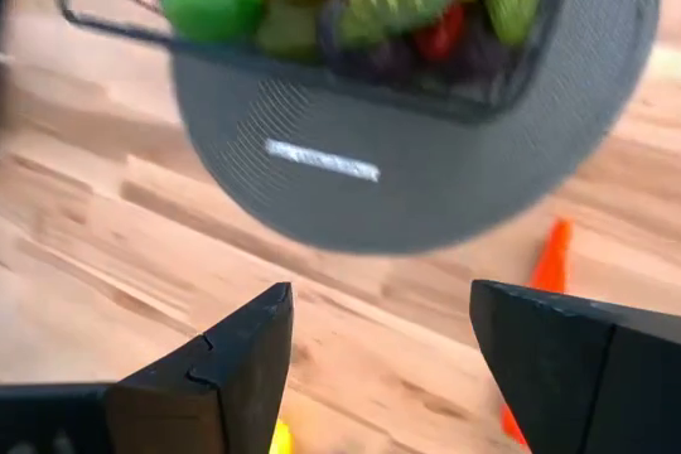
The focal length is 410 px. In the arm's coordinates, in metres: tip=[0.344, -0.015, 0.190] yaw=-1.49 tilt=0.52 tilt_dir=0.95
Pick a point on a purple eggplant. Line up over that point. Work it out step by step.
Purple eggplant: at (381, 63)
Going straight down, the gripper lands at: (473, 246)
Gap right in the picture ≈ -0.044 m
Gap up in the picture ≈ 0.111 m
Picture right, in the arm's axes = (cos(yaw), sin(yaw)) = (cos(-1.49), sin(-1.49)) = (0.081, -0.997)
Picture up, in the arm's axes = (-sin(yaw), cos(yaw)) = (0.997, 0.081)
Move = gap right × picture right + gap up × picture up = -0.044 × (0.081, -0.997) + 0.111 × (0.997, 0.081) = (0.107, 0.053) m
Target = tip + move = (0.344, -0.015) + (0.107, 0.053) = (0.451, 0.038) m
Length of the move = √(0.107² + 0.053²) = 0.119 m
Already lined up (within 0.02 m)? 0.119 ≥ 0.02, so no
